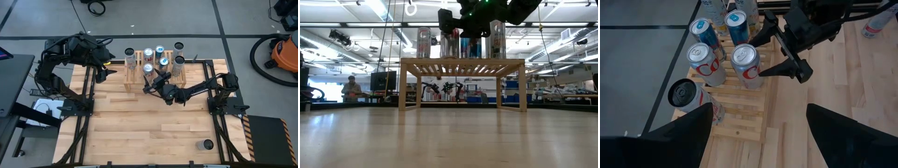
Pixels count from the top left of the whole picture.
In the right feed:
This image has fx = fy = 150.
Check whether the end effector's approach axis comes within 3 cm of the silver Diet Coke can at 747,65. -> yes
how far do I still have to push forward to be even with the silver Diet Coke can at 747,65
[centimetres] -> ~20.3 cm
